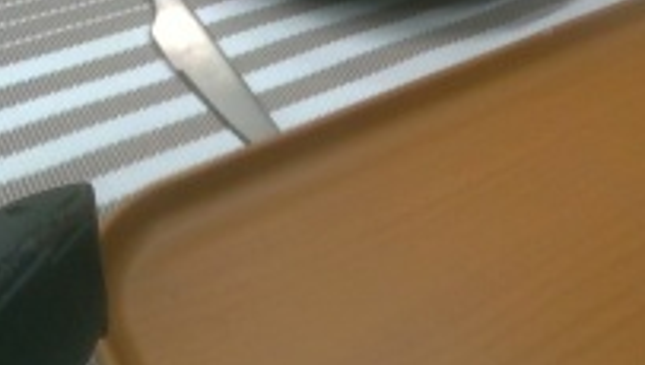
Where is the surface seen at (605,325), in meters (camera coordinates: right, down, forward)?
(0.079, 0.040, 0.190)

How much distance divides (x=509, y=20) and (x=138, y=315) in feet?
0.637

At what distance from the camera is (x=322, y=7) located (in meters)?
0.285

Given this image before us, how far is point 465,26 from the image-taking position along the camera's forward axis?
0.282 meters

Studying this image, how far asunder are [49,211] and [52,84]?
0.570ft

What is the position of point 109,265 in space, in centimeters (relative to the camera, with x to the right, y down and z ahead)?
(-5.8, 2.2, 19.0)

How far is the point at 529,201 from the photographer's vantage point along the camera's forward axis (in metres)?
0.218

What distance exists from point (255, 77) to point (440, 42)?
77mm

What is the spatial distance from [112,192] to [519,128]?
13.7 cm

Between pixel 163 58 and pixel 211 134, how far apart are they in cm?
4.4

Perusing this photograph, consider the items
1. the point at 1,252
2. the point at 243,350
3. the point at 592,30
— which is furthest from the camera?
the point at 592,30

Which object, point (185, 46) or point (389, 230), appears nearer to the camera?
point (389, 230)

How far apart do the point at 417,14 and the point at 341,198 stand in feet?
0.362

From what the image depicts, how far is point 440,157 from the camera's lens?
22.7 cm

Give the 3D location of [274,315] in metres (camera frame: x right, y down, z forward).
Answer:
(-0.013, 0.036, 0.186)

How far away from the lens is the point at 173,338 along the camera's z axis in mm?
180

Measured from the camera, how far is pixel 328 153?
224mm

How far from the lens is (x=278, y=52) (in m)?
0.264

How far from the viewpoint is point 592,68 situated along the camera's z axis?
0.264 metres

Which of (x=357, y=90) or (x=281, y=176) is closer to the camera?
(x=281, y=176)

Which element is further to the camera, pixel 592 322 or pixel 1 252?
pixel 592 322

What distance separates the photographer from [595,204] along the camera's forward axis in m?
0.219

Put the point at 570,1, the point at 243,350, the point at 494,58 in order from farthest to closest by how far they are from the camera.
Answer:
the point at 570,1, the point at 494,58, the point at 243,350
